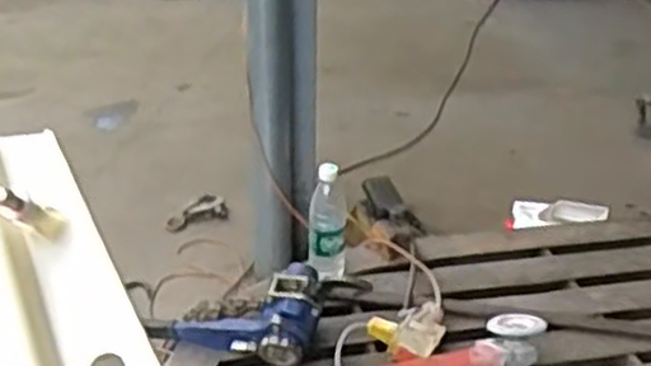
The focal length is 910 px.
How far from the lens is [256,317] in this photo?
4.862 feet

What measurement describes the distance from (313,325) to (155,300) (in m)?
1.195

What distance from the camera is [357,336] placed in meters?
1.488

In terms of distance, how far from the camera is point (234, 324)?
148.0cm

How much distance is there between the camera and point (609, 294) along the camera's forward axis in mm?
1664

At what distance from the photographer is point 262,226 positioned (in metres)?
2.521

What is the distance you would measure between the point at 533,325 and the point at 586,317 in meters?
0.212

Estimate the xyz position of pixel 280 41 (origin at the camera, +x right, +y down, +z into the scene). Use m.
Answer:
(-0.117, -0.368, 2.375)

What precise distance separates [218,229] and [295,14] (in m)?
0.836

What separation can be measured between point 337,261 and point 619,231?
2.009 ft

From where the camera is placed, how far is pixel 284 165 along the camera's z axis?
2518 mm

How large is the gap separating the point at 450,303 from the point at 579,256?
0.352 meters

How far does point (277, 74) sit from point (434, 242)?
0.746 m

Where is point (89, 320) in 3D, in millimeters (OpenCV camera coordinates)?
(-80, 47, 309)

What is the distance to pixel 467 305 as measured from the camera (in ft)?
5.257

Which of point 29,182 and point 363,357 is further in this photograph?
point 363,357

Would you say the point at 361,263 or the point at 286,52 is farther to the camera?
the point at 286,52

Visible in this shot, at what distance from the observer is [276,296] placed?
1447mm

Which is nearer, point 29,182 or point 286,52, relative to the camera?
point 29,182

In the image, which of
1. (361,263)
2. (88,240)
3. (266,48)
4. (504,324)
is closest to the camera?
(88,240)

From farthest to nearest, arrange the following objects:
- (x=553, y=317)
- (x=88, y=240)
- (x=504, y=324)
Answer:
(x=553, y=317) → (x=504, y=324) → (x=88, y=240)

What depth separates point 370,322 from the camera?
4.846ft

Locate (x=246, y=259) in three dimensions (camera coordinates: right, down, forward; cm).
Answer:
(-23.9, 23.2, 274.7)
